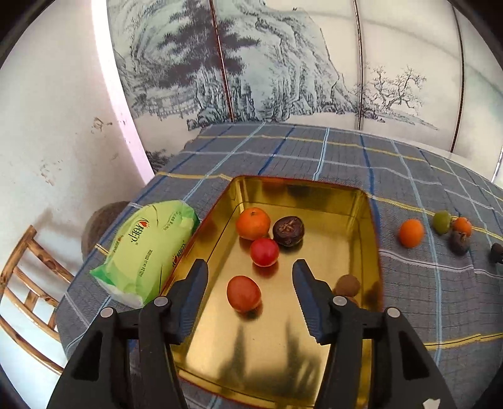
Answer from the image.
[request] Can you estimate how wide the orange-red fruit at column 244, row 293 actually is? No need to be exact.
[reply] About 3 centimeters across.
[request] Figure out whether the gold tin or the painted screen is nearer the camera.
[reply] The gold tin is closer.
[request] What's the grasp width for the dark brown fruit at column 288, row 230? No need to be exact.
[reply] roughly 4 centimeters
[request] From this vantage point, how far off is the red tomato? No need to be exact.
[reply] 19 centimeters, roughly.
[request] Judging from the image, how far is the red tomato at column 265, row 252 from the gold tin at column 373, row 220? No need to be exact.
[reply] 12 centimeters
